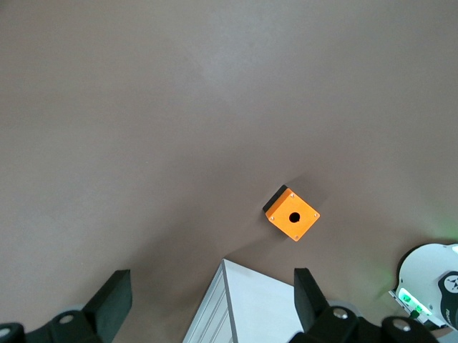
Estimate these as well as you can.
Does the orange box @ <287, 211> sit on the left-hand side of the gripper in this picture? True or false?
false
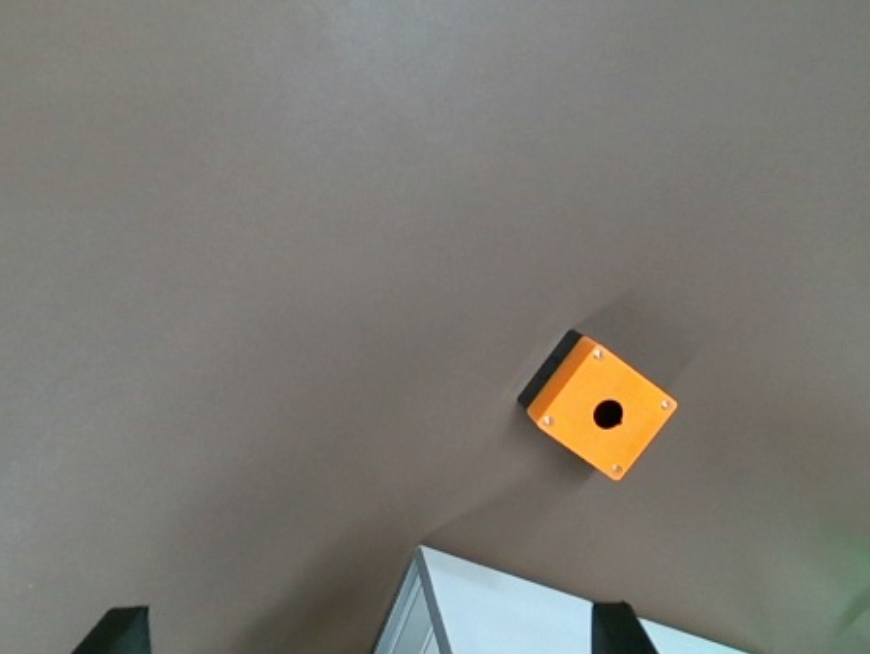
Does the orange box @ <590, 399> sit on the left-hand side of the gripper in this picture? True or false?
false
